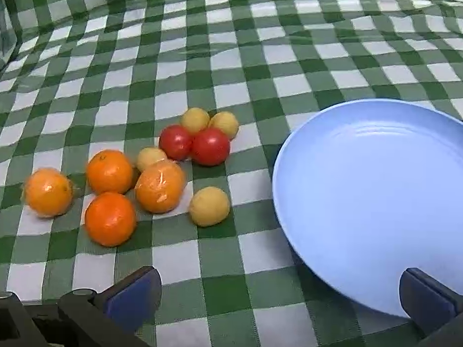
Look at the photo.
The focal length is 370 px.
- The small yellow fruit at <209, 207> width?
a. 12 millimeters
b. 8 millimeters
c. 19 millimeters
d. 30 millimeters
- d.
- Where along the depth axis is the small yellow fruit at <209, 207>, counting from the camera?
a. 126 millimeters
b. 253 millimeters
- b.
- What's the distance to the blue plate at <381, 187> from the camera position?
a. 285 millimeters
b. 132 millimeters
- a.
